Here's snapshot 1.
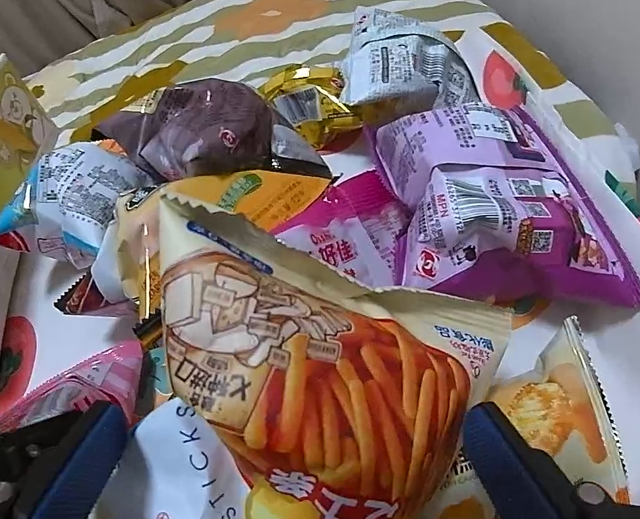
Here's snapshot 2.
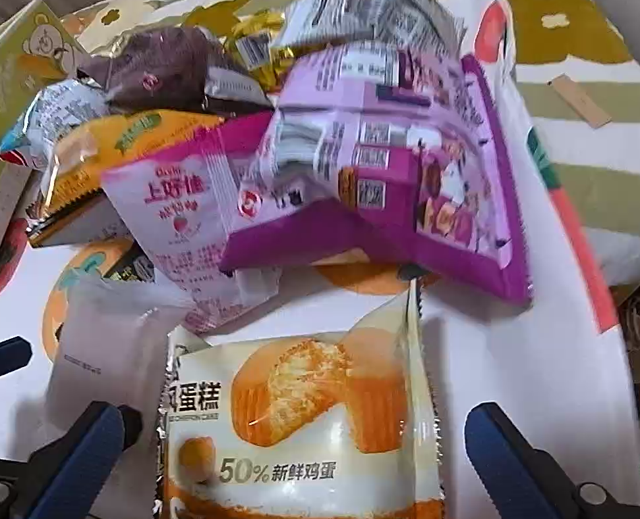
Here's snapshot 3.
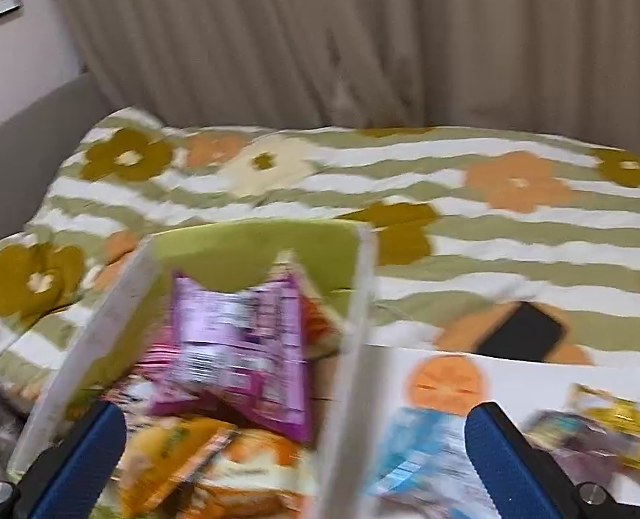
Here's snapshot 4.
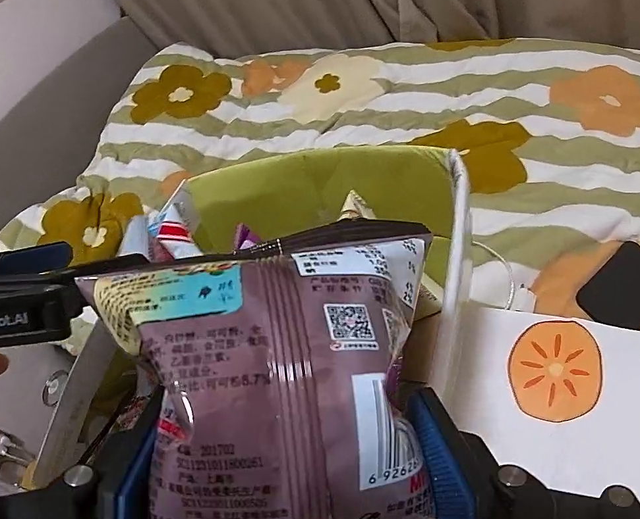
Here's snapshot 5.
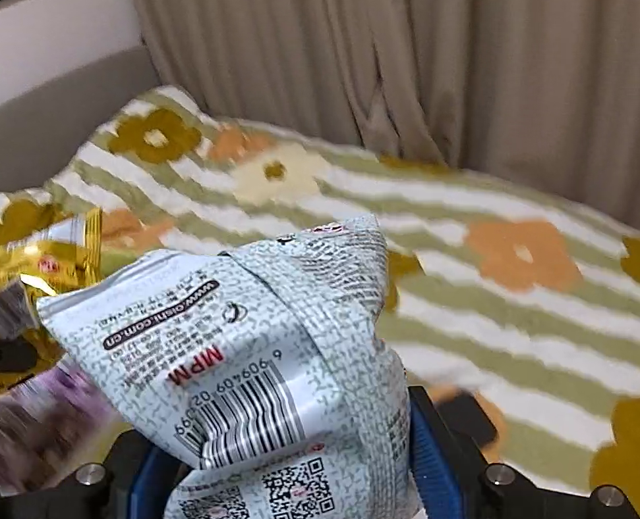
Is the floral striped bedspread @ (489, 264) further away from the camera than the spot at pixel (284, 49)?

No.

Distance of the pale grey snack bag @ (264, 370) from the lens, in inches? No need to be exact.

Roughly 3in.

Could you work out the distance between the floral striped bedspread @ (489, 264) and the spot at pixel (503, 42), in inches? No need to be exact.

Roughly 25in.

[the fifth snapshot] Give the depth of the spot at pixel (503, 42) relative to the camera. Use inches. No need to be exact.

Roughly 36in.

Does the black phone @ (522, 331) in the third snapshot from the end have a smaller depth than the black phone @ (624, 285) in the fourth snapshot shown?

No.

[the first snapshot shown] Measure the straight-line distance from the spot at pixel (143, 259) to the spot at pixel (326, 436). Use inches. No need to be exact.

Roughly 4in.

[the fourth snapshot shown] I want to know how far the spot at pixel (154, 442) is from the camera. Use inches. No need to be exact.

Roughly 3in.

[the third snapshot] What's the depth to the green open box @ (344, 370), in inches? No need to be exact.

Roughly 10in.

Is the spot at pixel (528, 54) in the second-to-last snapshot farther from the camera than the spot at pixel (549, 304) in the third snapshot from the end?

Yes.

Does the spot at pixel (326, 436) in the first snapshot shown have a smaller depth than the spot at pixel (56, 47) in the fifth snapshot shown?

Yes.

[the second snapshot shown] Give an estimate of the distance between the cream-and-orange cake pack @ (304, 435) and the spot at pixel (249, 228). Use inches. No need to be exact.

Roughly 3in.

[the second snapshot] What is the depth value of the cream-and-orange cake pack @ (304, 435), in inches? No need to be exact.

Roughly 5in.

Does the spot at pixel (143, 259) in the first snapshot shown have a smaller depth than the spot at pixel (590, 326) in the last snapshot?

Yes.

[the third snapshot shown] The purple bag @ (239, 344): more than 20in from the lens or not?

No.

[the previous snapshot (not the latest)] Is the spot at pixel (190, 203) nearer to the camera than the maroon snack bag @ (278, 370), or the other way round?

The maroon snack bag @ (278, 370).

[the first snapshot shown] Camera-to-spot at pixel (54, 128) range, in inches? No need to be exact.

Roughly 14in.

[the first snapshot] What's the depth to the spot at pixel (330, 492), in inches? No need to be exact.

Roughly 3in.

